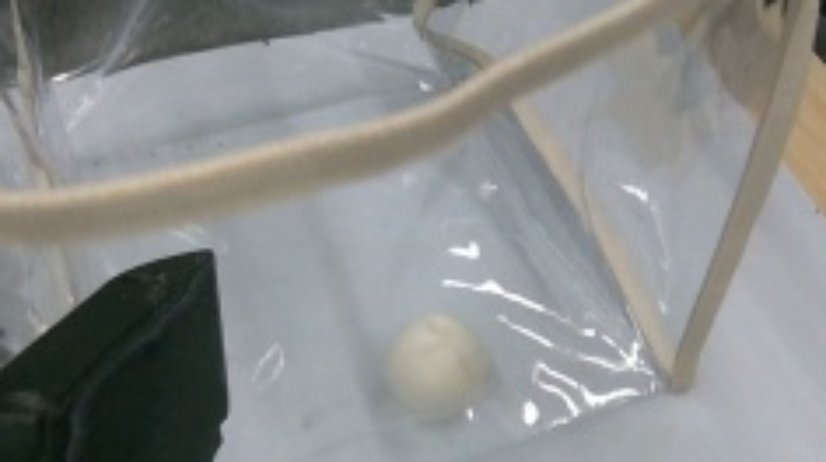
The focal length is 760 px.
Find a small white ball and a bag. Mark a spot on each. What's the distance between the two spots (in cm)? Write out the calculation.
Small white ball: pixel (439, 362), depth ≈ 33.0 cm
Bag: pixel (453, 124), depth ≈ 13.3 cm
Difference across the image ≈ 7.2 cm
Depth difference = 33.0 − 13.3 = 19.7 cm
Straight-line distance = √(difference across the image² + depth difference²) = √(7.2² + 19.7²) = 21.0 cm
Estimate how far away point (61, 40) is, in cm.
33.1
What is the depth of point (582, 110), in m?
0.419
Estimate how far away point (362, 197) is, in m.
0.377
